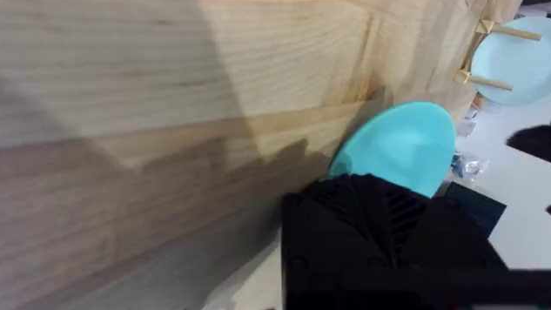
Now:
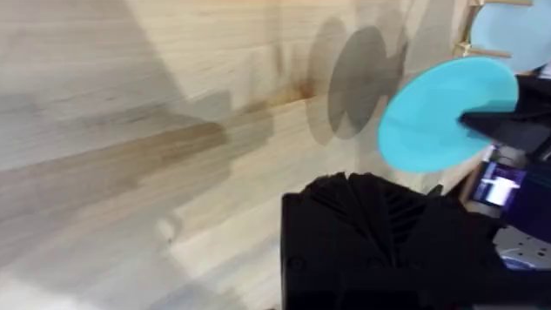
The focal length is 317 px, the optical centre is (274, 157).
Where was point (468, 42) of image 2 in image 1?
[468, 70]
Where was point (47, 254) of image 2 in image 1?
out of view
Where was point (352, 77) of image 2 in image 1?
[403, 82]
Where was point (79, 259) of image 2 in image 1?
out of view
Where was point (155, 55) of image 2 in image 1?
out of view
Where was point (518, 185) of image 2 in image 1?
hidden
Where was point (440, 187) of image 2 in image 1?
hidden
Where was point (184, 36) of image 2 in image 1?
out of view
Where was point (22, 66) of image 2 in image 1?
out of view
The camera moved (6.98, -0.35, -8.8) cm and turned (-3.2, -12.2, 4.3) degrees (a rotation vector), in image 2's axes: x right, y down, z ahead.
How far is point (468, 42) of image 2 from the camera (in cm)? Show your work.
In image 1: (468, 70)
Lens distortion: small
Corrected for the turn = (468, 70) rotated by (3.2, 12.2, -4.3) degrees = (572, 13)
Parallax in x = 572 - 468 = 104 px
Pixels from centre = 572 - 274 = 298 px
Depth = (focal length * move right - pixels from centre * move ahead) / parallax = (317 * 6.98 - 298 * (-8.8)) / 104 = (2212.66 - (-2622.4)) / 104 = 4835.06 / 104 = 46.5 cm
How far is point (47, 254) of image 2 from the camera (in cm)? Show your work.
In image 1: out of view, so can't triangulate
Depth: about 17.2 cm
